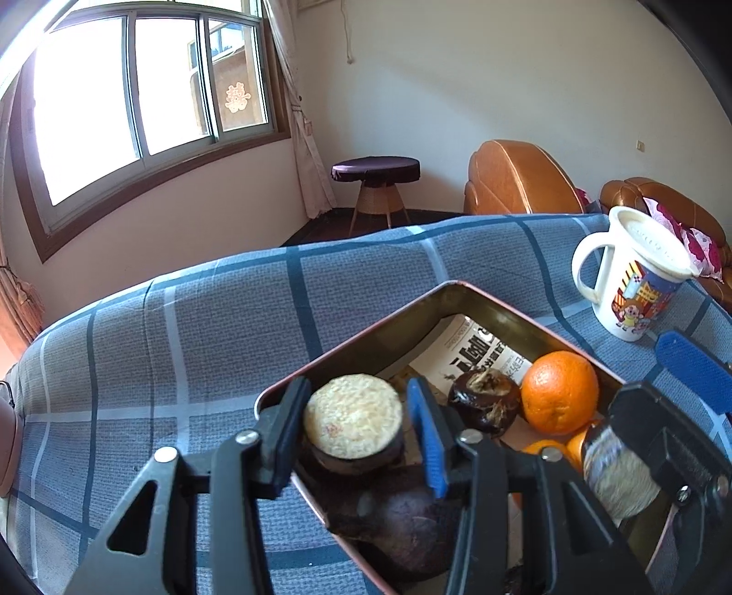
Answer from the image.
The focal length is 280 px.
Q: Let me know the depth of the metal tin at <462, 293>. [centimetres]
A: about 18.0 centimeters
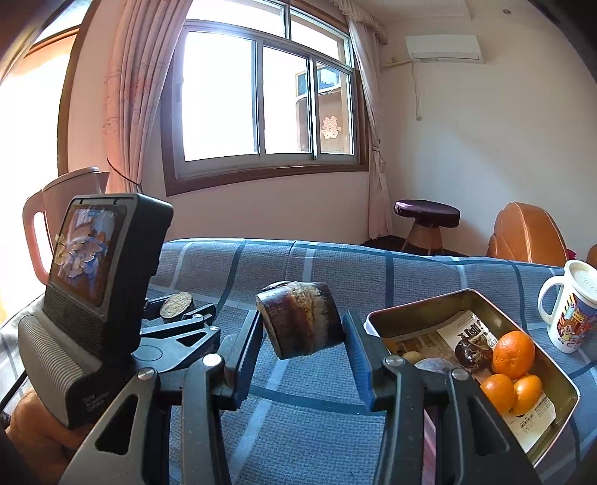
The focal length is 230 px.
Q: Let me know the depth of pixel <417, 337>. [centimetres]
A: about 21.8 centimeters
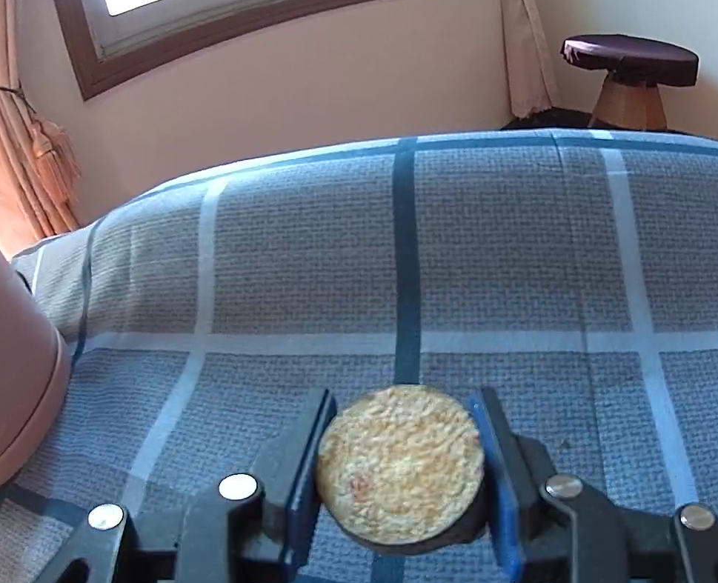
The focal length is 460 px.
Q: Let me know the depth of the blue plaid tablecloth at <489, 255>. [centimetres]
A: about 19.6 centimeters
